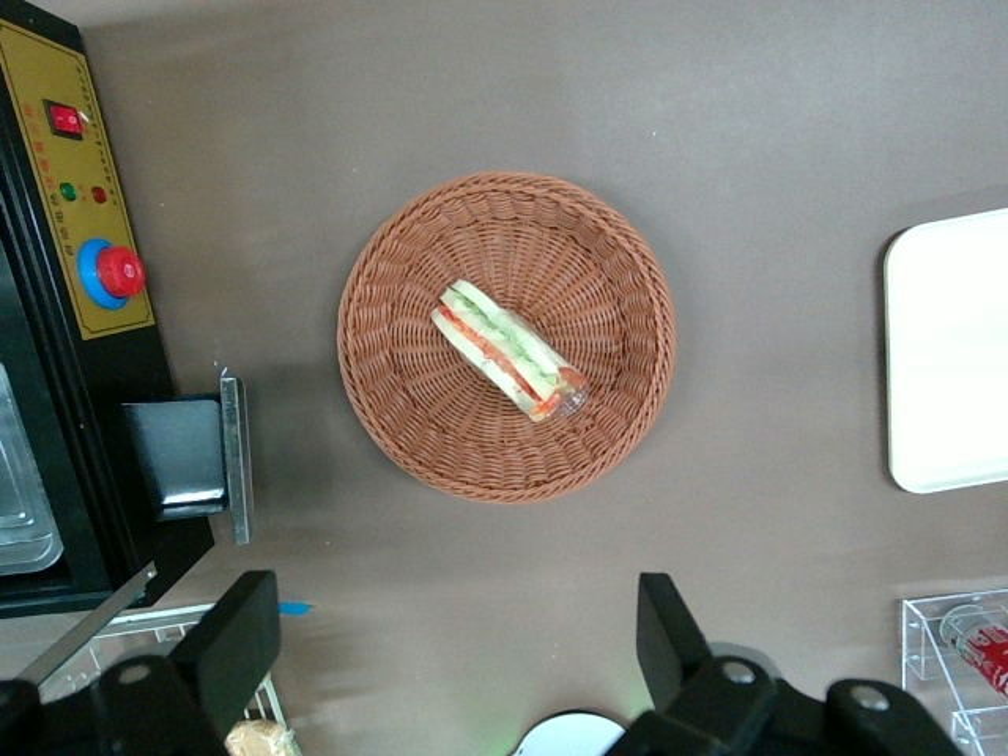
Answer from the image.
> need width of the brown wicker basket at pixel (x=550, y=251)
Approximately 11.4 inches.
